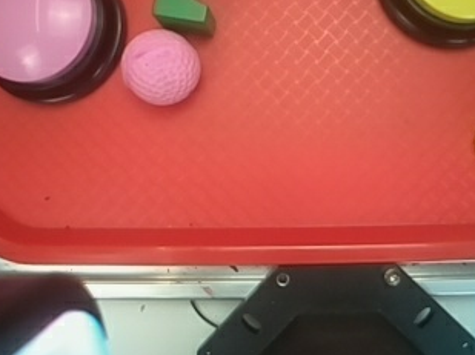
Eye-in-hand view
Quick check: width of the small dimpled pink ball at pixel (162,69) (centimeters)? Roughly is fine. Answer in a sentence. From the image, the width of the small dimpled pink ball at pixel (162,69) is estimated at 4 cm.
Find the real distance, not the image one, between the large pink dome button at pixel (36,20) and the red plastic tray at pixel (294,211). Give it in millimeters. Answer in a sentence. The vector from the large pink dome button at pixel (36,20) to the red plastic tray at pixel (294,211) has a length of 172 mm.
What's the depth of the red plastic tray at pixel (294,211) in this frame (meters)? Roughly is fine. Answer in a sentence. The distance from the camera to the red plastic tray at pixel (294,211) is 0.29 m.
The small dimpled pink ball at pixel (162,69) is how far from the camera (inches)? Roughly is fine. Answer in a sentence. From the viewpoint of this photo, the small dimpled pink ball at pixel (162,69) is 10 in away.
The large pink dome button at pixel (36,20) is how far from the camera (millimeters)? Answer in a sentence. The large pink dome button at pixel (36,20) appears at a camera distance of 261 mm.
